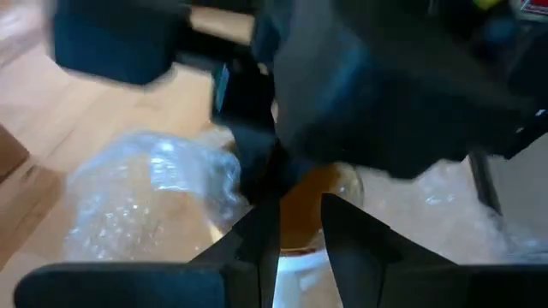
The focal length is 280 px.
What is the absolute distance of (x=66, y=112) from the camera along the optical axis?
1.035ft

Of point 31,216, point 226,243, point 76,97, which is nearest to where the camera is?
point 226,243

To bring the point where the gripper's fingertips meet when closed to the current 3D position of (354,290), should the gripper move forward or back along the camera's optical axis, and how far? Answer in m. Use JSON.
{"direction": "back", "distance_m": 0.035}

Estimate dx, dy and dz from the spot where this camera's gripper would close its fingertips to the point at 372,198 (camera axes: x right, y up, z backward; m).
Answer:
(0.088, -0.024, -0.173)

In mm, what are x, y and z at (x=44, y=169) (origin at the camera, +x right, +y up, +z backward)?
(-227, -13, -269)

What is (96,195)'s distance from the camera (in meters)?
0.259

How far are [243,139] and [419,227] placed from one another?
216 millimetres

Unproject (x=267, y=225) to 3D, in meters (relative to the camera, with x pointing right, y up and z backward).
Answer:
(-0.002, -0.019, -0.077)

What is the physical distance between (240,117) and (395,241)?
0.292 feet

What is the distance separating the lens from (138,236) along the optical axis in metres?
0.238

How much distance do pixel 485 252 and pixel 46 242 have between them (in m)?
0.391

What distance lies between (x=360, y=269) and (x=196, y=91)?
1.098ft

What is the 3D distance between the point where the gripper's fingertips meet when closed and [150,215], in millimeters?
191

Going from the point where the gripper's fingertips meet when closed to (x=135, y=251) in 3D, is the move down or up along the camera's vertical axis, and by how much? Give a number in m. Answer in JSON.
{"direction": "down", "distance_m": 0.060}

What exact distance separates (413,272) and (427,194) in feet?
0.908

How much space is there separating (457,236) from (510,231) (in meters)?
0.066

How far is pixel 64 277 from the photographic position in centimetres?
3.4

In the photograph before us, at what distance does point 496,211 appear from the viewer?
0.290 meters

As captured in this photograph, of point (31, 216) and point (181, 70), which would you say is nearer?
point (31, 216)

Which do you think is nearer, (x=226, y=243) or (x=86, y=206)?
(x=226, y=243)

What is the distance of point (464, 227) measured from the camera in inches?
10.71

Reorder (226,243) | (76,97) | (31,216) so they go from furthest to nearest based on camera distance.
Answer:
(76,97), (31,216), (226,243)

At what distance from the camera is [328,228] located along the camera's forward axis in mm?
95

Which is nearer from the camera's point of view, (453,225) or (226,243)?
(226,243)

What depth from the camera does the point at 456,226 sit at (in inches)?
10.70

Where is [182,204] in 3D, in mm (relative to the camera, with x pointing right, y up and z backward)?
(-88, -46, -261)

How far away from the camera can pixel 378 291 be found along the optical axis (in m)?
0.062
